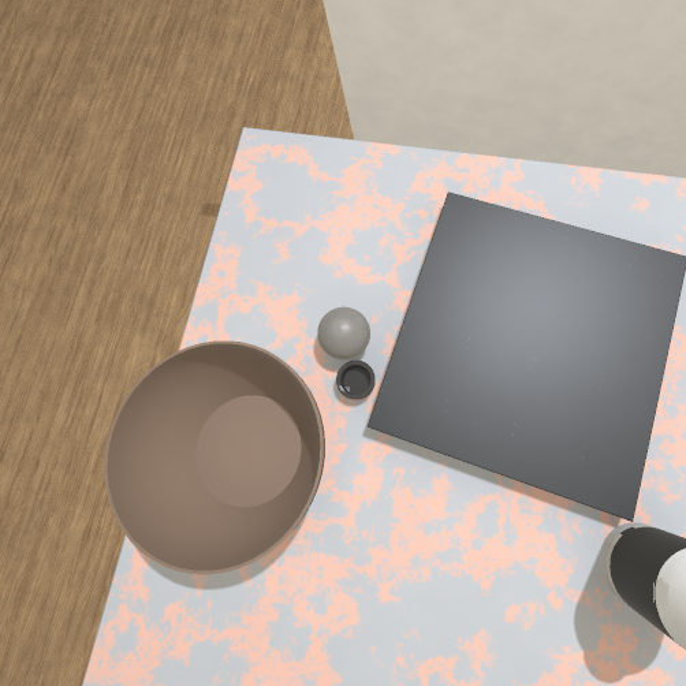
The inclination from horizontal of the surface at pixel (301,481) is 57°.
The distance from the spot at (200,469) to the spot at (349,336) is 6.6 in.
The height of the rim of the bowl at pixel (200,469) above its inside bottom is 2.9 in.
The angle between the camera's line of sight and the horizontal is 75°.
